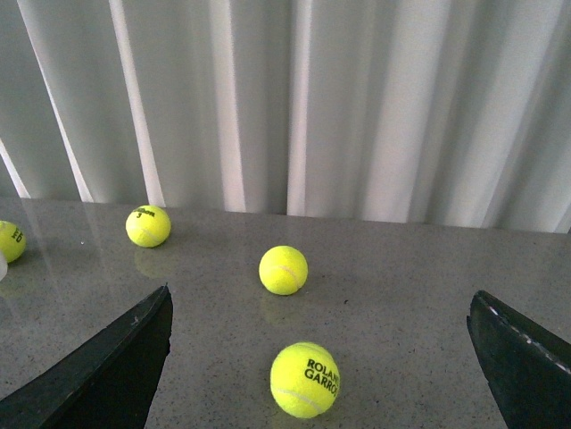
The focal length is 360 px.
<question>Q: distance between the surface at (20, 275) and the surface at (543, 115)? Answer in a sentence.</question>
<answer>The surface at (20, 275) and the surface at (543, 115) are 876 millimeters apart.</answer>
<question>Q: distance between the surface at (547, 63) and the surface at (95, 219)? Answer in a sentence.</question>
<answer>The surface at (547, 63) and the surface at (95, 219) are 801 millimeters apart.</answer>
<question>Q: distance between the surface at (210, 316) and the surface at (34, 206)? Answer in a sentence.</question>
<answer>The surface at (210, 316) and the surface at (34, 206) are 486 millimeters apart.</answer>
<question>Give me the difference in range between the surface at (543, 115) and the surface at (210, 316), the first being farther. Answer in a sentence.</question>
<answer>With the surface at (210, 316) set to zero depth, the surface at (543, 115) sits at 139 millimeters.</answer>
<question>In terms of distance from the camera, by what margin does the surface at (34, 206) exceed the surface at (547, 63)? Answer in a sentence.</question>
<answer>Relative to the camera, the surface at (34, 206) is deeper than the surface at (547, 63) by 161 millimeters.</answer>
